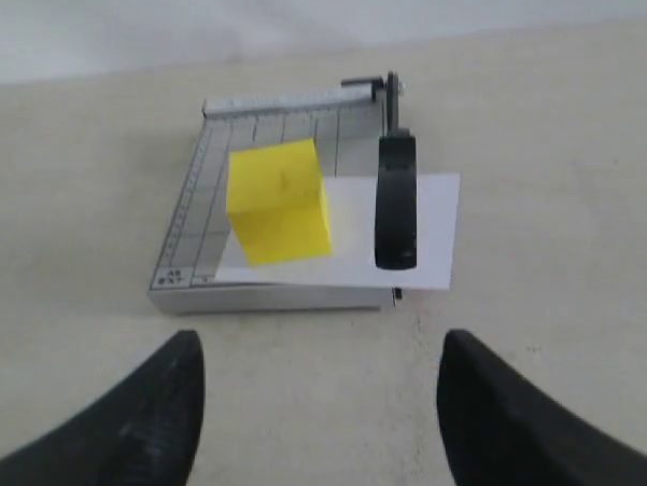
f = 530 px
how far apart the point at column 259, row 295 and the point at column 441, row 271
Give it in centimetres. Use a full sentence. The distance of the point at column 259, row 295 from the point at column 441, row 271 is about 12.7 centimeters.
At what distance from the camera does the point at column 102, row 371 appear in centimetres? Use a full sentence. From the look of it, the point at column 102, row 371 is 39.2 centimeters from the camera.
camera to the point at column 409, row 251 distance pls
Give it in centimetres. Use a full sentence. The point at column 409, row 251 lies at roughly 21.3 centimeters from the camera.
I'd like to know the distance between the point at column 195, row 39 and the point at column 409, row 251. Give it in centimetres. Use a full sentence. The Euclidean distance from the point at column 195, row 39 to the point at column 409, row 251 measures 50.8 centimeters.
